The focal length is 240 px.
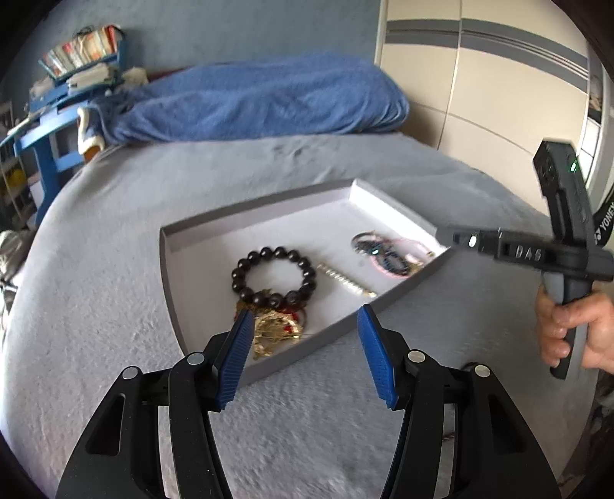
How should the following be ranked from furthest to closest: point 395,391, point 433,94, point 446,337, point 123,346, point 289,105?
point 433,94
point 289,105
point 446,337
point 123,346
point 395,391

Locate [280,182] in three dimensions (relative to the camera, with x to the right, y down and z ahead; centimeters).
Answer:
(-4.9, -13.2, 42.5)

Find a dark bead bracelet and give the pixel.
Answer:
[273, 276]

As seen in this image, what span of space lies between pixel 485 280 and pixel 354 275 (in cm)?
19.1

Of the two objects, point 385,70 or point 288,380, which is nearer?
point 288,380

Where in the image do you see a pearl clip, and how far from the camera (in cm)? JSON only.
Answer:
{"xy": [345, 280], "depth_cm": 23.6}

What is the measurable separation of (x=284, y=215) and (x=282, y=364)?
0.212m

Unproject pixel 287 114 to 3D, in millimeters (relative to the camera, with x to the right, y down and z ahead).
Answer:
(-74, -522, 775)

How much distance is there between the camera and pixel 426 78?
115.1 centimetres

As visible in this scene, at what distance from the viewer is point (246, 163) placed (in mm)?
484

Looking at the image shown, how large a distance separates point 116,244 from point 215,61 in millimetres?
1531

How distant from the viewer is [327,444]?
4.74 inches

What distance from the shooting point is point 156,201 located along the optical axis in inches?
13.73

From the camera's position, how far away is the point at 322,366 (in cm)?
16.8

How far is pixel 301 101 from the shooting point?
80.6 cm

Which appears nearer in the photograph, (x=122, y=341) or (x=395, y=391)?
(x=395, y=391)

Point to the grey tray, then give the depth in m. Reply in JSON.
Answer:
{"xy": [207, 227], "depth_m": 0.265}

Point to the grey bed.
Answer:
[96,307]

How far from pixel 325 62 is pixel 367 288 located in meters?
1.168

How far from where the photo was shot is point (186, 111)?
0.664 metres

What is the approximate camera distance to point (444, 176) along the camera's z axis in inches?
22.33
